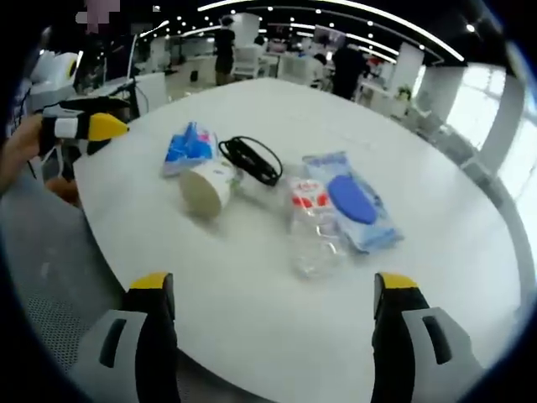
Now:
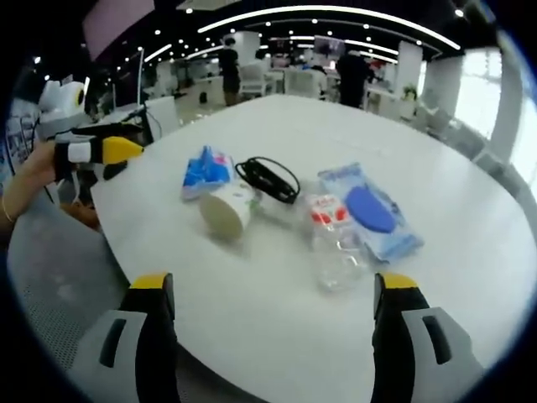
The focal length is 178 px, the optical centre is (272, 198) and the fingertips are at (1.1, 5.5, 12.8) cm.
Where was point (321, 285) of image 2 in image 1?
[298, 271]
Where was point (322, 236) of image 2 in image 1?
[302, 220]
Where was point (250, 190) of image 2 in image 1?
[232, 168]
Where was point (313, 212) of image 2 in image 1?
[294, 196]
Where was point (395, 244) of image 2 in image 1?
[376, 236]
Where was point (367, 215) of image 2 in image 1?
[349, 204]
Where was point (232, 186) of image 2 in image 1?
[214, 163]
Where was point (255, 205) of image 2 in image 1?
[236, 184]
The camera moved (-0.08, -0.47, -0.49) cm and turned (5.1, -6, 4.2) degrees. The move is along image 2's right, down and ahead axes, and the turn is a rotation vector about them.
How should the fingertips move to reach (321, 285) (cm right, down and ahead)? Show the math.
Match in image 1: (298, 271)
Lens distortion: too large to triangulate
Depth by eye ≈ 18.9 cm
Right of the camera ≈ 5.9 cm
Down from the camera ≈ 10.5 cm
From the fingertips = (right, down, depth) - fingertips = (5.9, 10.5, 18.9) - (1.1, 5.5, 12.8) = (4.8, 5.0, 6.1) cm
Between the fingers? no
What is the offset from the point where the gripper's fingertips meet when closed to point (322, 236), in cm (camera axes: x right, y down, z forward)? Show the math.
Match in image 1: (302, 220)
Lens distortion: small
Corrected for the turn = (302, 220) rotated by (-5.1, 6, -4.2) degrees = (324, 234)
Disparity in x = 324 - 322 = 2 px, too small to triangulate
Depth by eye ≈ 22.0 cm
Right of the camera ≈ 6.5 cm
Down from the camera ≈ 5.0 cm
From the fingertips = (right, down, depth) - fingertips = (6.5, 5.0, 22.0) - (1.1, 5.5, 12.8) = (5.4, -0.5, 9.2) cm
Between the fingers? no
